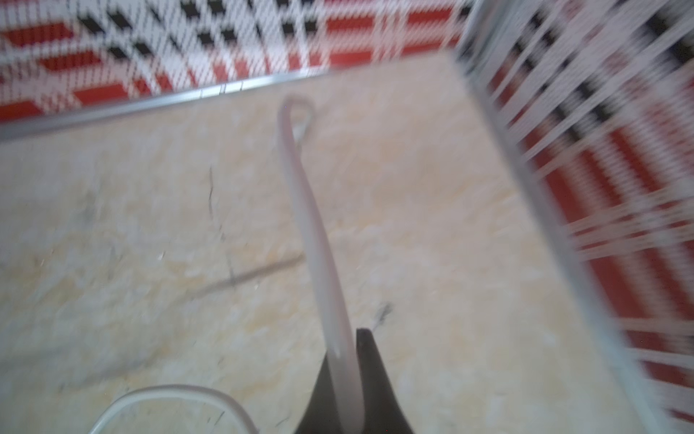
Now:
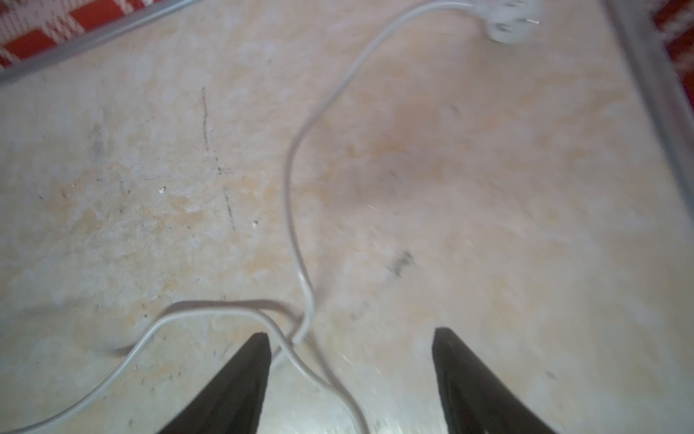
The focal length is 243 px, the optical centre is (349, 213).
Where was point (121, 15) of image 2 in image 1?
[125, 98]
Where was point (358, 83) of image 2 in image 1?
[343, 173]
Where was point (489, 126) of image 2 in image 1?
[437, 207]
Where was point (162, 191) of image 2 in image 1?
[160, 256]
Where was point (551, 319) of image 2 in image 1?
[494, 348]
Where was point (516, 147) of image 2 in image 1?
[456, 223]
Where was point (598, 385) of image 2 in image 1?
[531, 396]
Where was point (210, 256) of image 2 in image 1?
[209, 318]
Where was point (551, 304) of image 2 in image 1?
[492, 336]
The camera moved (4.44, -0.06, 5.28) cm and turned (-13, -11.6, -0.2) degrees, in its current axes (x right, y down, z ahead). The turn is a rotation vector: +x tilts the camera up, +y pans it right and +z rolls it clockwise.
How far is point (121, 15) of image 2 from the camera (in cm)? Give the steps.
In image 1: (125, 98)
Lens distortion: small, but non-square pixels can throw off triangulation
Estimated depth ≈ 31.9 cm
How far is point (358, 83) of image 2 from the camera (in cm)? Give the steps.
In image 1: (343, 173)
Lens distortion: small, but non-square pixels can throw off triangulation
Estimated depth ≈ 22.5 cm
